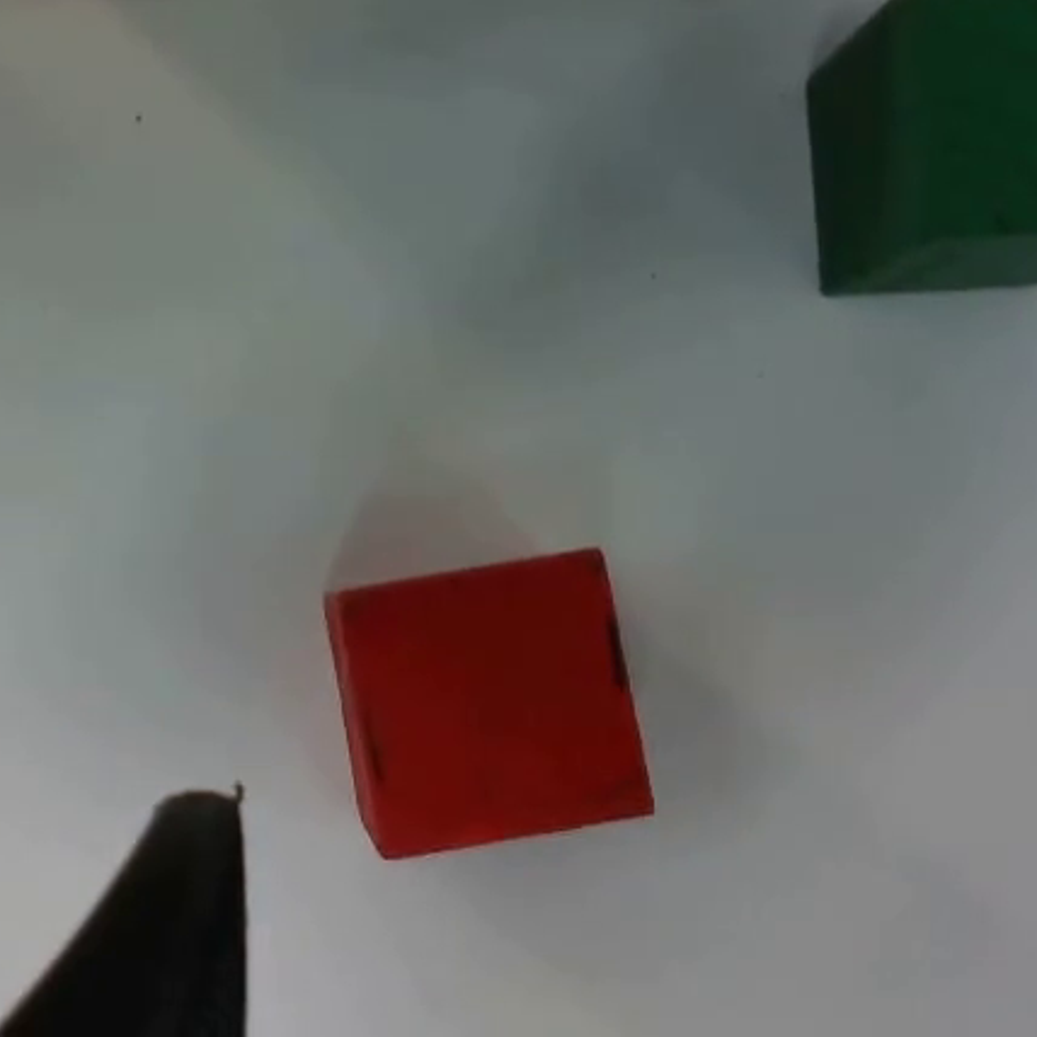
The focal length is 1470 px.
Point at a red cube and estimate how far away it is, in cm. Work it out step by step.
Pixel: (490, 720)
Edges: (347, 728), (627, 681)
Size in pixels = sqrt((627 - 347)**2 + (728 - 681)**2) = 284 px
True size ~ 5.1 cm
Depth = focal length * true size / size in pixels = 1470 * 5.1 / 284 = 26.4 cm
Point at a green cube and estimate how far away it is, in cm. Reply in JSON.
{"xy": [948, 115], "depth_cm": 27.3}
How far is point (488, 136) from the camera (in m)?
0.321
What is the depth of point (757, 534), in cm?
31.4
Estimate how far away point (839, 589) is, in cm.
31.4
